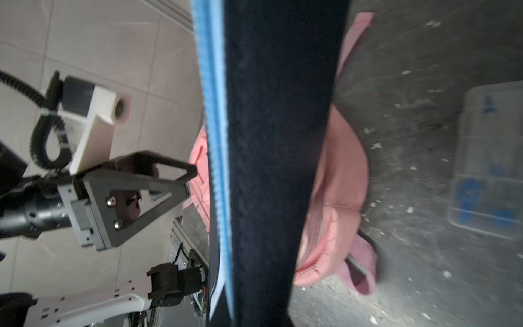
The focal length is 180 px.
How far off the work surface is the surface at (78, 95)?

roughly 30.0 centimetres

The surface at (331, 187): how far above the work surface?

roughly 6.1 centimetres

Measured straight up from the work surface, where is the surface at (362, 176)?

roughly 2.1 centimetres

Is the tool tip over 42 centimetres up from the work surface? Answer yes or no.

no

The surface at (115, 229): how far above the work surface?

roughly 26.0 centimetres

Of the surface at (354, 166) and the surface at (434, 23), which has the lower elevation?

the surface at (434, 23)

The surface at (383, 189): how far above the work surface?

roughly 0.0 centimetres

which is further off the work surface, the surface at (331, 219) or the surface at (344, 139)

the surface at (331, 219)

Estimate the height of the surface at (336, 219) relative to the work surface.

roughly 6.4 centimetres

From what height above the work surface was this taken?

roughly 28.1 centimetres

